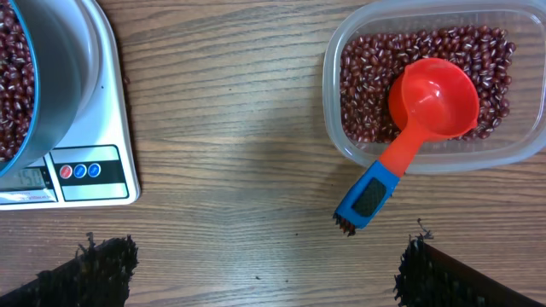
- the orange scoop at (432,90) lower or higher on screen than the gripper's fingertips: higher
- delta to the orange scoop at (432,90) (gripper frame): right 13.1 cm, then up 2.4 cm, then forward 15.3 cm
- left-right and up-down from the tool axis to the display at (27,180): left 23.8 cm, then down 6.5 cm
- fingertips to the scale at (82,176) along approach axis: 15.8 cm
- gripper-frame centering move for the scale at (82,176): left 18.3 cm, then down 5.9 cm
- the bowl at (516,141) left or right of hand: right
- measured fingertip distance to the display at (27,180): 29.3 cm
